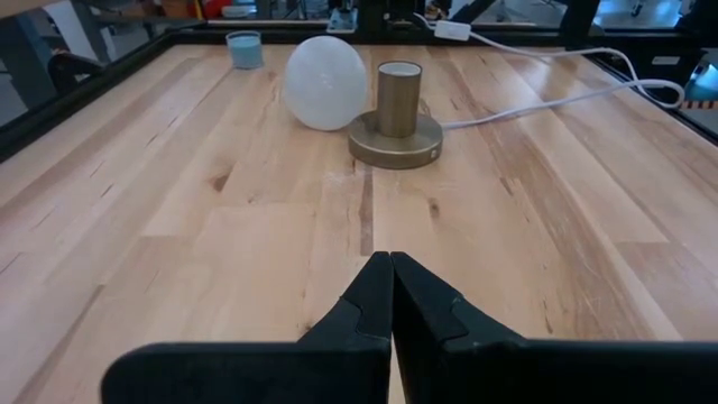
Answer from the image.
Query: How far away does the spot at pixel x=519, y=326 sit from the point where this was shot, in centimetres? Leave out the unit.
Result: 21.9
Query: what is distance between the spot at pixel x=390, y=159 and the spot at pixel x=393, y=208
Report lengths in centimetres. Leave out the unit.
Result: 6.0
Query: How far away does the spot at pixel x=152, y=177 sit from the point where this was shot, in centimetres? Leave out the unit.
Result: 33.6
